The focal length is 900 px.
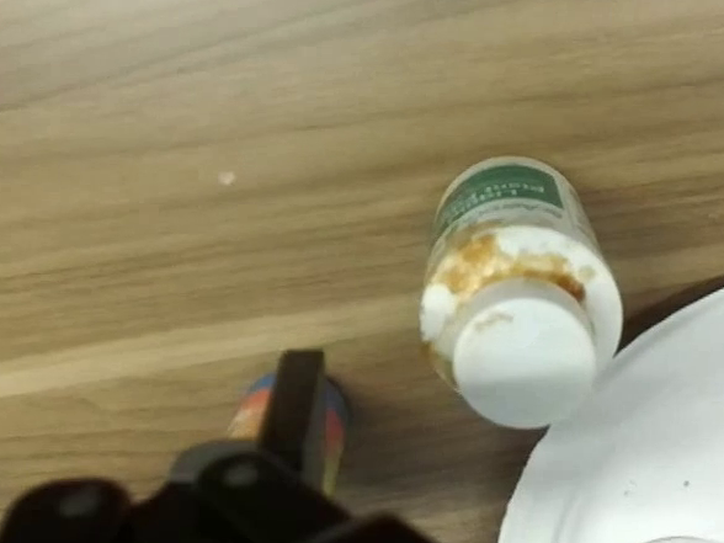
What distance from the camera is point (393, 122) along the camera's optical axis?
25.0 centimetres

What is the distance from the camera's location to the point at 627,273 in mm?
256

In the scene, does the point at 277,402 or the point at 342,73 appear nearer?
the point at 277,402

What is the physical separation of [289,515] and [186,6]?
6.96 inches

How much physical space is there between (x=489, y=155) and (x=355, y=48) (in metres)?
0.047

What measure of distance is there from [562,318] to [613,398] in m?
0.103

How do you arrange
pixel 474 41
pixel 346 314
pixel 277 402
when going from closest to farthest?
pixel 277 402 < pixel 474 41 < pixel 346 314

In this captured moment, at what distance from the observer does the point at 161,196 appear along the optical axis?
0.868 feet

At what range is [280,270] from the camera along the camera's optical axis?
26.7 centimetres

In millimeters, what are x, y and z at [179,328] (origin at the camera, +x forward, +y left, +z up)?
(277, 55, -17)

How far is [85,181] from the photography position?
26.6 centimetres

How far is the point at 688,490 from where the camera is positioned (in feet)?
0.895

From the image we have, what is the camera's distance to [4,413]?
293 mm

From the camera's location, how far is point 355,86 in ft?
0.813

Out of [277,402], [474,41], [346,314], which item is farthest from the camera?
[346,314]

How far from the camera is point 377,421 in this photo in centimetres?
28.0

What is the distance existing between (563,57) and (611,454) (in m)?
0.115

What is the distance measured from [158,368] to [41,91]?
0.089 metres

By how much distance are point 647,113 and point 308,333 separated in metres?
0.116

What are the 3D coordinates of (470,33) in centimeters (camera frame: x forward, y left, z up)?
(24.0, -2.9, 6.4)

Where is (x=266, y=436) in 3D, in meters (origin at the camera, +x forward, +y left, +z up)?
(0.128, 0.013, -0.023)

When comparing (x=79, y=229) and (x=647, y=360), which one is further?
(x=79, y=229)

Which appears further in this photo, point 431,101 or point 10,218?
point 10,218
